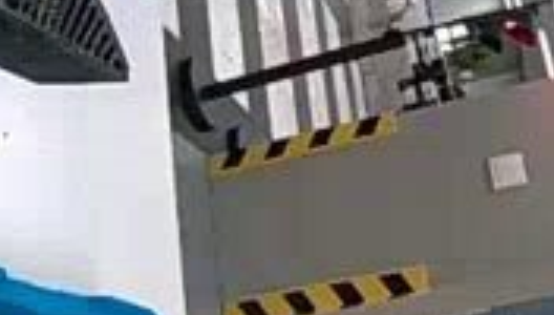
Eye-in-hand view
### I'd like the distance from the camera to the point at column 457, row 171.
250.0 cm

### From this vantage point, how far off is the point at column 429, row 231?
245.6 cm

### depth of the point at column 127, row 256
63.1 cm

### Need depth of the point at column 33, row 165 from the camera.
54.3 cm

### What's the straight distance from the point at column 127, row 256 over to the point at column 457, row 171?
203.7 cm

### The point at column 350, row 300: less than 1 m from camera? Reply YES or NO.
NO

